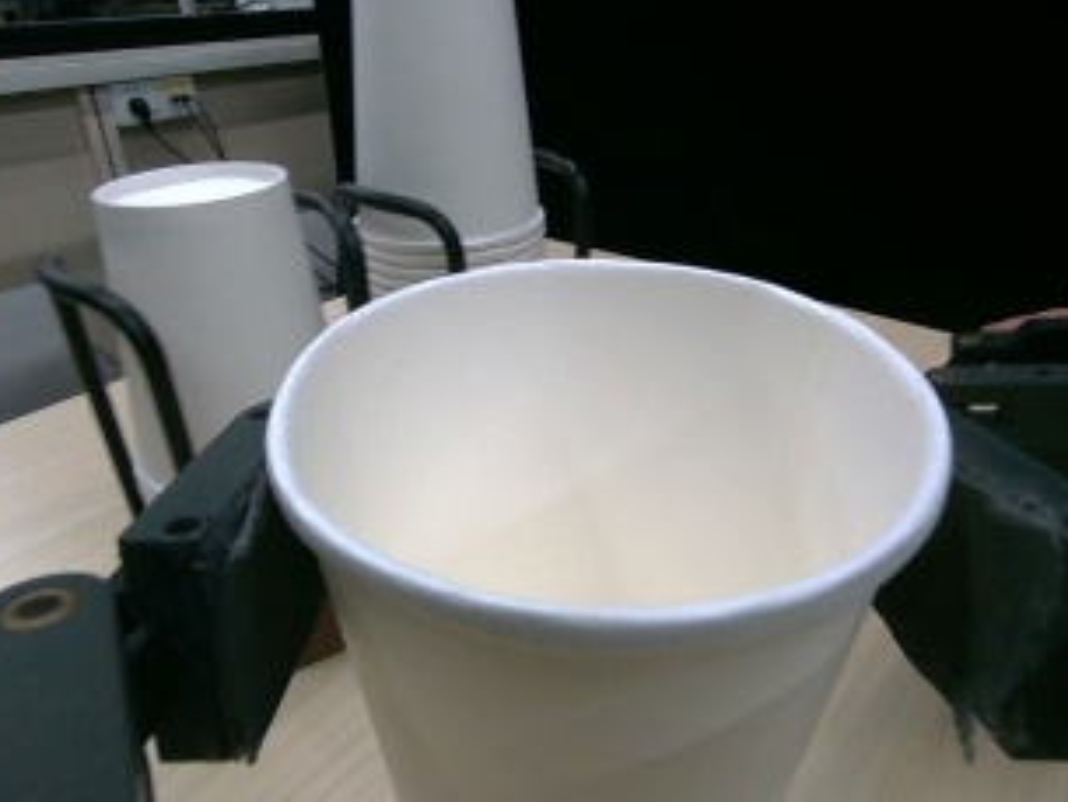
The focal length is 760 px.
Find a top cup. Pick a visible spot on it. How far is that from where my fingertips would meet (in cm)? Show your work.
Where the fingertips would meet: at (593, 432), depth ≈ 11.4 cm
Top cup: at (442, 145), depth ≈ 25.9 cm
Ahead = object depth - fingertip depth = 25.9 - 11.4 = 14.5 cm
Right of the fingertips ≈ -3.9 cm
Down from the fingertips ≈ -8.8 cm
Distance = √(ahead² + right² + down²) = √(14.5² + (-3.9)² + (-8.8)²) = 17.4 cm
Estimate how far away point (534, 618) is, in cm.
5.2
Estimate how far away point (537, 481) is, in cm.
11.0
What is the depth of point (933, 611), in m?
0.08
